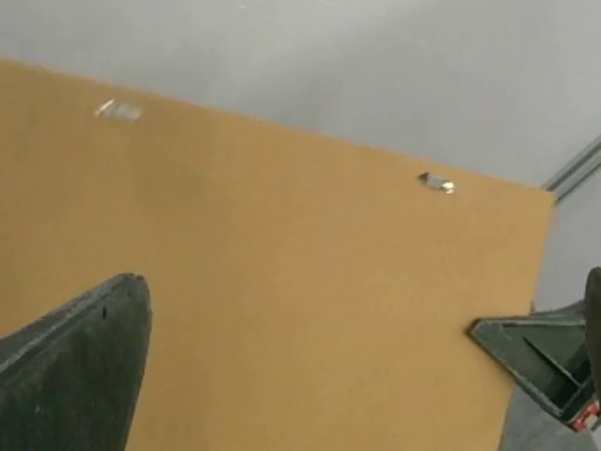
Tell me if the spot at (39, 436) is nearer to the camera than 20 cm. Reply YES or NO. YES
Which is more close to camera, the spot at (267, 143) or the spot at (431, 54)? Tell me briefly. That's the spot at (267, 143).
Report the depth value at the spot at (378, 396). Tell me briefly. Looks like 47.8 cm.
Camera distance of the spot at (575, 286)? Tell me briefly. Its depth is about 106.4 cm.
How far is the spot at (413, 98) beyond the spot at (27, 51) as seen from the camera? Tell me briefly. Roughly 16.3 cm farther from the camera.
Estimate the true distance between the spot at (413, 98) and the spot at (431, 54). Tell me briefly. They're about 6.8 cm apart.
